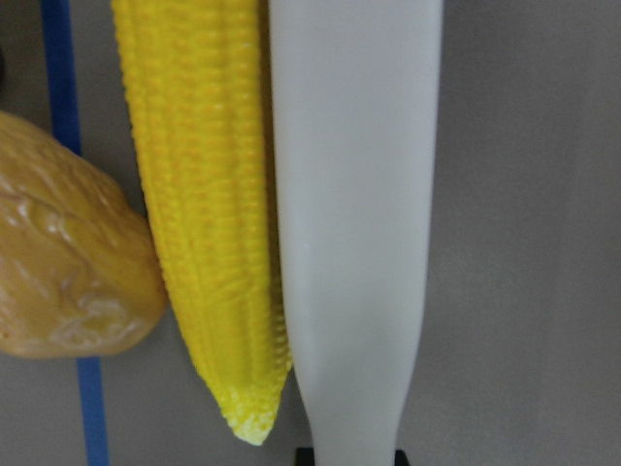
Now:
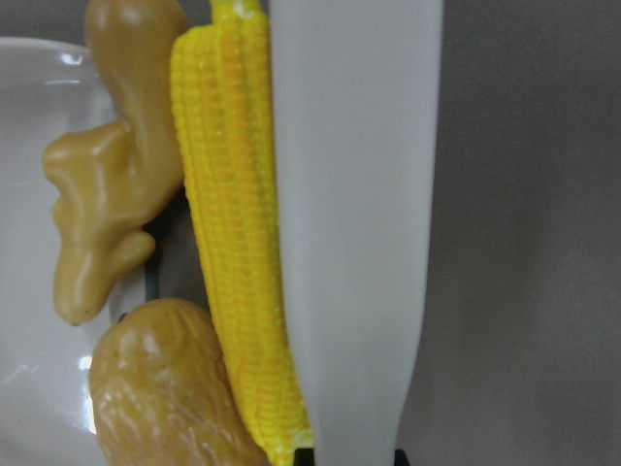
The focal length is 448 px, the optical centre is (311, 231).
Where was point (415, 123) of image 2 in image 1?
moved
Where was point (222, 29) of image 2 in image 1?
out of view
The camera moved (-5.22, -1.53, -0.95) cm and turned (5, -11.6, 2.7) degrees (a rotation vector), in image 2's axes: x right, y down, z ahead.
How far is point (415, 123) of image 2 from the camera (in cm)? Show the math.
In image 1: it moved, so can't triangulate
Depth ~ 9.6 cm
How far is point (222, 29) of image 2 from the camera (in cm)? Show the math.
In image 1: out of view, so can't triangulate
Depth ~ 10.3 cm
